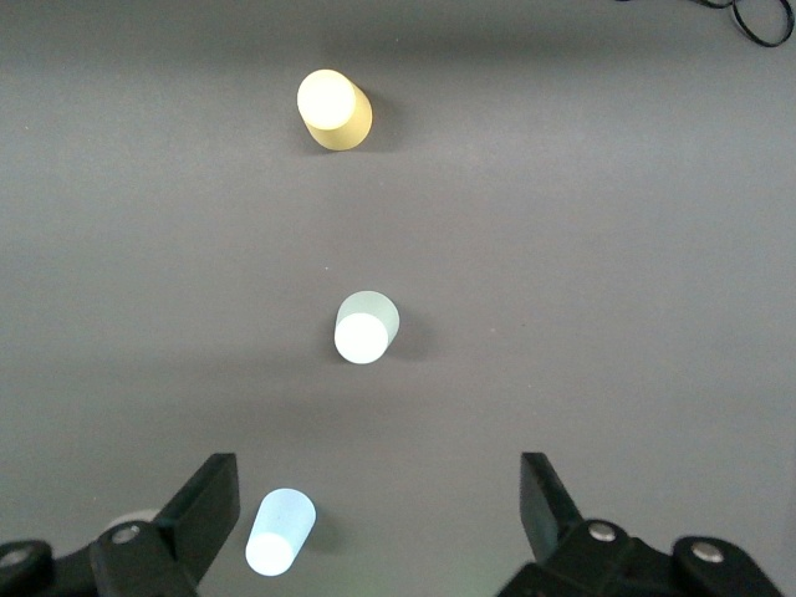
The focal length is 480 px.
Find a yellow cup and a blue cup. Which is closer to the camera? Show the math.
Yellow cup: pixel (332, 110), depth: about 46.7 cm
Blue cup: pixel (281, 532), depth: about 56.8 cm
Depths: 46.7 < 56.8
Closer: yellow cup
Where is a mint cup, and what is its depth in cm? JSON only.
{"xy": [366, 328], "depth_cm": 50.5}
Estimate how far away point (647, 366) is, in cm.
59.7
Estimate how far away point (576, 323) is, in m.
0.589
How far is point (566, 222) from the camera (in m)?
0.567
